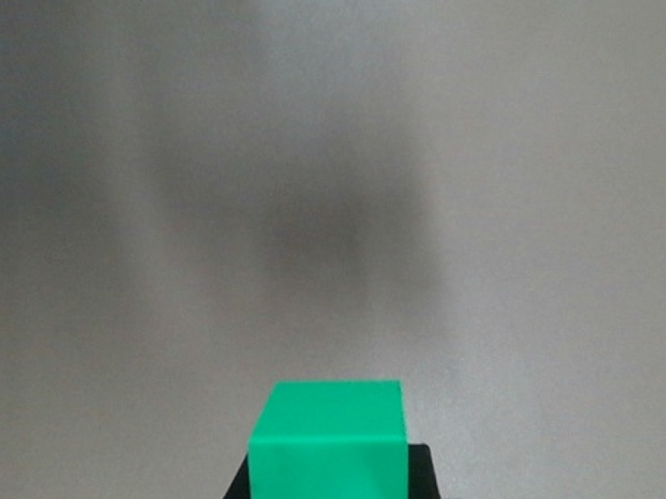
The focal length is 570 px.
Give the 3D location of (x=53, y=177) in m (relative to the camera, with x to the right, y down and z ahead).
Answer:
(-0.143, -0.037, 0.302)

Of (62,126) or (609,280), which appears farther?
(62,126)

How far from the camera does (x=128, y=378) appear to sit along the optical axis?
293 mm

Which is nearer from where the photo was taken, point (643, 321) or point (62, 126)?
point (643, 321)

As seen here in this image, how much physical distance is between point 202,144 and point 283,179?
0.148ft

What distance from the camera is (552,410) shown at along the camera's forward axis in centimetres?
27.6

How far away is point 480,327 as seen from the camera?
28.1 centimetres

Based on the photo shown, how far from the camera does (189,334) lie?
0.957 feet

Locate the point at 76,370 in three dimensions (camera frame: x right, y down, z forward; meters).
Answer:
(-0.130, 0.062, 0.295)

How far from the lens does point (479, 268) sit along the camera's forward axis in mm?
283

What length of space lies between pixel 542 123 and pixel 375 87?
0.287 ft

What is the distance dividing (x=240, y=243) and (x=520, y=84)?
0.541 ft

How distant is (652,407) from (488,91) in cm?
18.2

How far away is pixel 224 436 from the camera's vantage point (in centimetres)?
28.7

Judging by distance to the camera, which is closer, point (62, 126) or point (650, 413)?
point (650, 413)

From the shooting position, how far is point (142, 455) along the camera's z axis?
0.290 metres

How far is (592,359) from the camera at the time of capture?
27.6cm

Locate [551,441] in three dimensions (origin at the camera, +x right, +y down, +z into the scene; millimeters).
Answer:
(110, 97, 275)

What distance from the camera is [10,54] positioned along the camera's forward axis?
0.308 meters

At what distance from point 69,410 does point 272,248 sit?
0.132 m

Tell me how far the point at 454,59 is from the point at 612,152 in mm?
94
